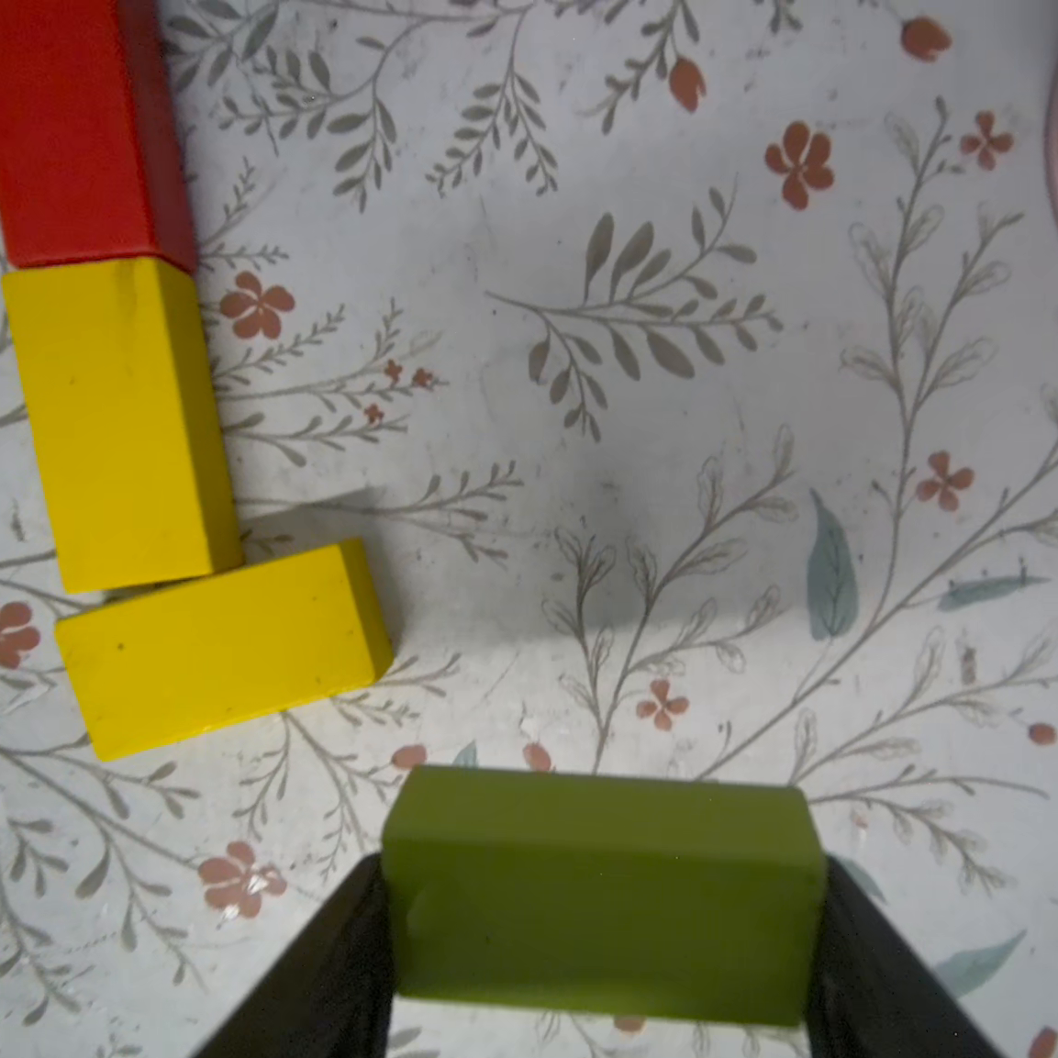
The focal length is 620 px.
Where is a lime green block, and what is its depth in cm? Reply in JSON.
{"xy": [573, 892], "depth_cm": 7.9}
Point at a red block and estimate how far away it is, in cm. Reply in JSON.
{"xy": [66, 59], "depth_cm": 11.8}
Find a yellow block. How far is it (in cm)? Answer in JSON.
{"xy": [109, 334], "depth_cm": 12.3}
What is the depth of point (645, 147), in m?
0.142
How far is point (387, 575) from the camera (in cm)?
14.6
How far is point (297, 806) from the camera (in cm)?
15.0
